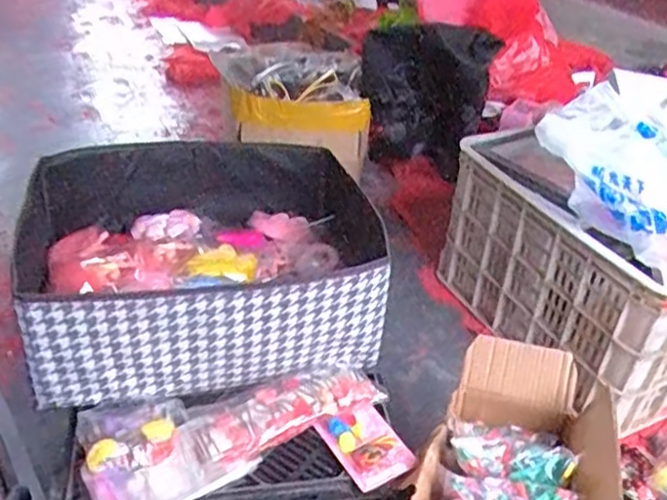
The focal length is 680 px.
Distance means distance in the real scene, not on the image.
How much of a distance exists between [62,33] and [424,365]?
70.83 inches

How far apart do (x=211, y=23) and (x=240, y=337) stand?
6.022 feet

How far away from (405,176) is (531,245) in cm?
54.3

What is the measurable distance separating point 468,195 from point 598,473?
24.25 inches

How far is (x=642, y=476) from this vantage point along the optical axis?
98.6cm

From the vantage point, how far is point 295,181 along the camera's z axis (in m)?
1.003

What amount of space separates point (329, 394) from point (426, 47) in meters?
0.891

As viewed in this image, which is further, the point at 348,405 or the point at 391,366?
the point at 391,366

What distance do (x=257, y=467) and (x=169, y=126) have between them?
52.01 inches

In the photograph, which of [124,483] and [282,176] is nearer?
[124,483]

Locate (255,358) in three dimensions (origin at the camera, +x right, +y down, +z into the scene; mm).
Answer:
(-91, 128, 801)

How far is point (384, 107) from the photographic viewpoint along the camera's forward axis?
1.459 m

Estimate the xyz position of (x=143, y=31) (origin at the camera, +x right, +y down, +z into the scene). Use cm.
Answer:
(-64.0, -73.5, 231.8)

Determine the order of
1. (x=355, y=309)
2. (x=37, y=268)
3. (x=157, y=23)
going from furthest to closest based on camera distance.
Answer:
(x=157, y=23) > (x=37, y=268) > (x=355, y=309)

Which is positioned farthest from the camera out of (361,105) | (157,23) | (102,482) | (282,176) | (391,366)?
(157,23)

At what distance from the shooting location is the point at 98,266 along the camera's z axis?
0.850m

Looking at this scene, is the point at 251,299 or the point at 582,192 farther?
the point at 582,192

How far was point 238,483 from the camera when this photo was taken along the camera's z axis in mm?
737

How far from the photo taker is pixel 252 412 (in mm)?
792

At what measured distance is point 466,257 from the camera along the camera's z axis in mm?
1301

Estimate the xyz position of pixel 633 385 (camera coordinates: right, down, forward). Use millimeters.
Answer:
(452, 204, 1009)

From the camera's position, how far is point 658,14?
2.341 m

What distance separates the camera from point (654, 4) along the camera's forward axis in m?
2.354
